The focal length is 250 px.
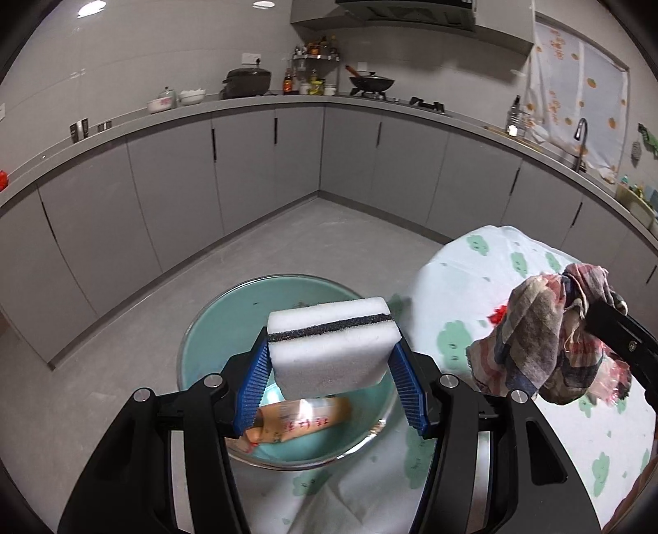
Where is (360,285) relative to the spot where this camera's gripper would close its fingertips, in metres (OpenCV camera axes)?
(0.143, 0.036, 1.070)

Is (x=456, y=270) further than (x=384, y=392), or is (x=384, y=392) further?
(x=456, y=270)

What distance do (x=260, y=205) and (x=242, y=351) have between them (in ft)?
3.967

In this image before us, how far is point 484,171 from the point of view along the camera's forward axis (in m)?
1.106

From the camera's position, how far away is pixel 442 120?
107.9cm

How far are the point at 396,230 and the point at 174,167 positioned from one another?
1325 millimetres

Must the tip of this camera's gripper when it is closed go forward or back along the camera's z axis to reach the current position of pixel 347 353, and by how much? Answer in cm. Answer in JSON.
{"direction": "back", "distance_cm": 3.0}

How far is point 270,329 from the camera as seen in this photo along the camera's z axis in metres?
0.105

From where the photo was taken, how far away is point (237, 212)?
4.185ft

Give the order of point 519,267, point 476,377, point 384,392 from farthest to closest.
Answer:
point 519,267 > point 384,392 > point 476,377

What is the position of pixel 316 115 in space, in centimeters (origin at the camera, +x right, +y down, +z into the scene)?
(-8.8, -98.7, 139.3)

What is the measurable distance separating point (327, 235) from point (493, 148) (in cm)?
108.7

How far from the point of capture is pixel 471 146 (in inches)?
42.48

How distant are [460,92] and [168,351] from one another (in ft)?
7.511

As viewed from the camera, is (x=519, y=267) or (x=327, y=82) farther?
(x=327, y=82)

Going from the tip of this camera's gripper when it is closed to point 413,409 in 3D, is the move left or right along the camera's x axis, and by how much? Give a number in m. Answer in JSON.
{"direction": "right", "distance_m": 0.029}

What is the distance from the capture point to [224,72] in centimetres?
119.7

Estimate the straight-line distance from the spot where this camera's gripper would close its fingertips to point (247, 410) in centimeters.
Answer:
6.5

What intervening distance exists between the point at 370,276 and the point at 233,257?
28.31 inches

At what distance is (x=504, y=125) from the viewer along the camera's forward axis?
1.246 metres

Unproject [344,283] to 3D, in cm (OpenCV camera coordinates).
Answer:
(6.7, 6.1, 120.3)

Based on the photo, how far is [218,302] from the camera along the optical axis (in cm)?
26.6

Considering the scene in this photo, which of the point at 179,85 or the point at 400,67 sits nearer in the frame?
the point at 179,85

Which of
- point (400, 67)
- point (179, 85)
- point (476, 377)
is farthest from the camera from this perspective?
point (400, 67)

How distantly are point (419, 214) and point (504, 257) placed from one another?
3.903ft

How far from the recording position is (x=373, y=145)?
55.19 inches

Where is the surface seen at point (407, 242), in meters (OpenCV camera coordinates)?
(0.475, -0.171, 1.507)
